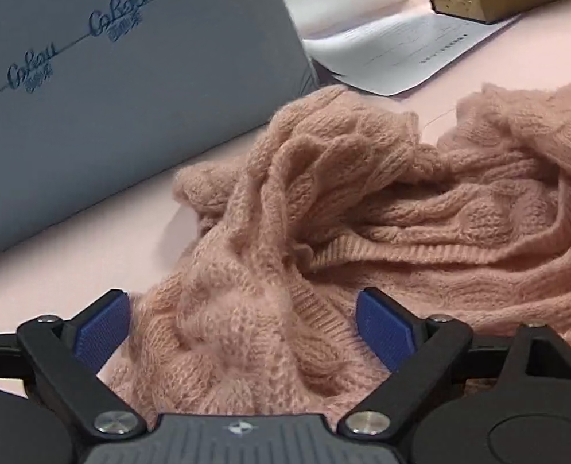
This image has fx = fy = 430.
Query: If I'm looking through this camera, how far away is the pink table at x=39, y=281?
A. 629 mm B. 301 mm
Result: B. 301 mm
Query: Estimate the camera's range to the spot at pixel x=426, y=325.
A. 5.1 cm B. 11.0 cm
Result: B. 11.0 cm
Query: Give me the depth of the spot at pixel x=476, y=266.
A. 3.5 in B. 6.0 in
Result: B. 6.0 in
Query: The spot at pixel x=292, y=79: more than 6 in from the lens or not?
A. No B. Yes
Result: B. Yes
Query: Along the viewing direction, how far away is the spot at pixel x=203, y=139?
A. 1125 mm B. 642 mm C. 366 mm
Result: C. 366 mm
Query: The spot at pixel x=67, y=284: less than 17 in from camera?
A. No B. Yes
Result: B. Yes
